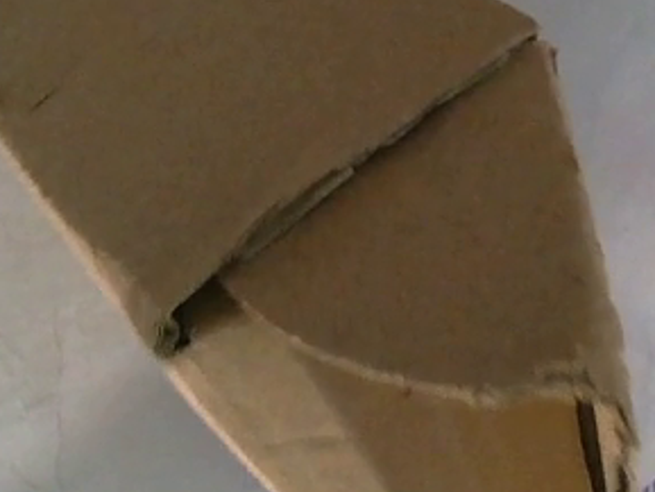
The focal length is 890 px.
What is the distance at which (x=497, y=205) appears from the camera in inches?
3.89

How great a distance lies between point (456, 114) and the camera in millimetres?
104

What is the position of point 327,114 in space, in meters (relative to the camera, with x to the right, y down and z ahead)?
(0.000, -0.015, 0.104)

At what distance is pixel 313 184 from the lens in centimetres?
9.9

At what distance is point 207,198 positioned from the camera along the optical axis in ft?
0.333

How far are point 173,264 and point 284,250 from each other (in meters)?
0.012

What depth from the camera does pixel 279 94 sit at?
10.8 centimetres

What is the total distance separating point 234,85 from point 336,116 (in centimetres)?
1.5

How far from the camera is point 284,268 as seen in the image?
96mm

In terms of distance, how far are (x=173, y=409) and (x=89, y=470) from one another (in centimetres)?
3.9

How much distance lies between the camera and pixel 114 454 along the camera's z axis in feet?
1.164

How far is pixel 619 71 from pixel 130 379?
244mm

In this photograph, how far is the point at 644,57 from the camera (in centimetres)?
38.9

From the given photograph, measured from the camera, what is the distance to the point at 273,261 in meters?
0.097

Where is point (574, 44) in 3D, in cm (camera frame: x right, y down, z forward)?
(10.2, -8.3, 35.8)

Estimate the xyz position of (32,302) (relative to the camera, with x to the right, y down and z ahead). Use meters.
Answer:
(-0.093, 0.018, 0.289)
